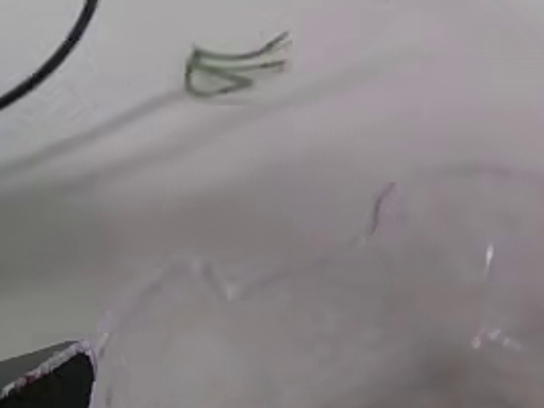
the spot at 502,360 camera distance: 26.3 centimeters
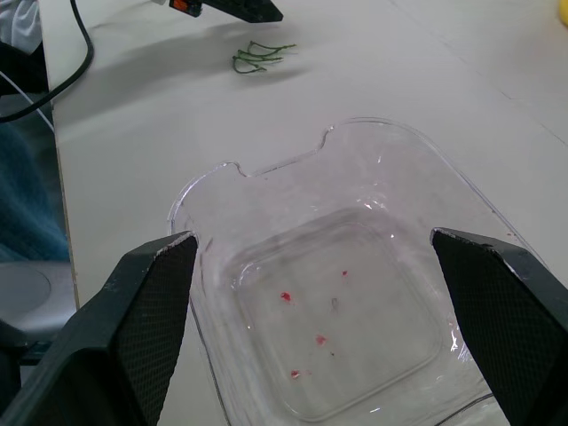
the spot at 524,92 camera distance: 31.6 centimeters
